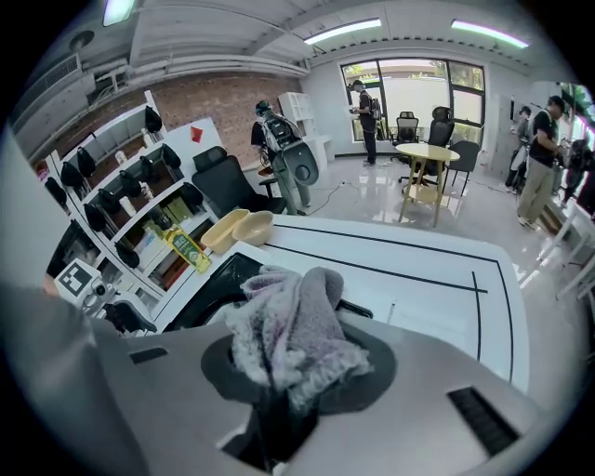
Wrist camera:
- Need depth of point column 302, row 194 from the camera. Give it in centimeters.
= 198.9
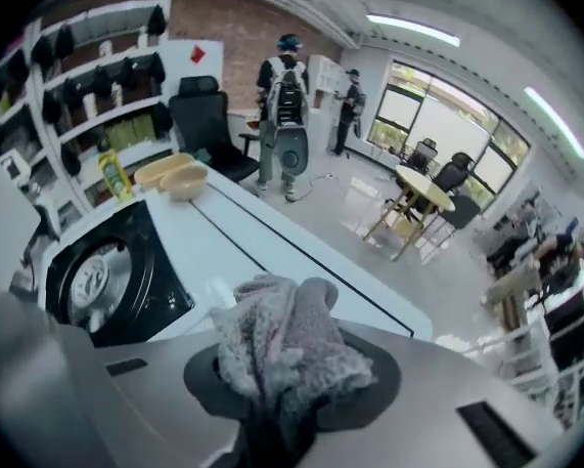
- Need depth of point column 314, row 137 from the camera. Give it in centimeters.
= 292.9
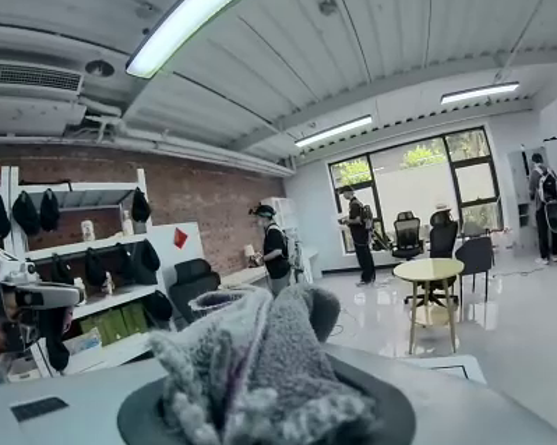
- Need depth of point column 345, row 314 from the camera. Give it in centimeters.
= 269.5
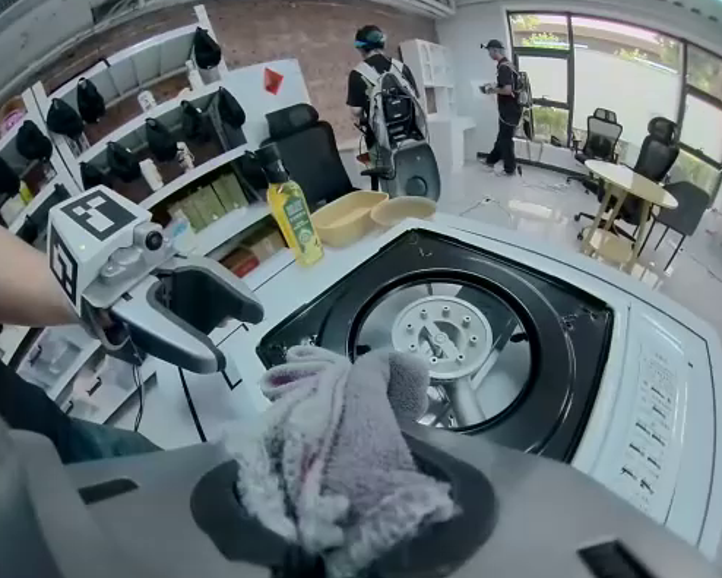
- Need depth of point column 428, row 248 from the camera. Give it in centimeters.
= 23.4
